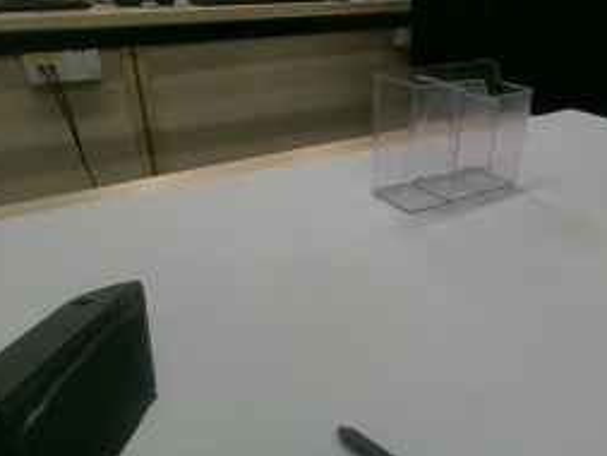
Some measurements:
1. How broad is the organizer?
13.1 cm.
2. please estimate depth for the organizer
39.4 cm.
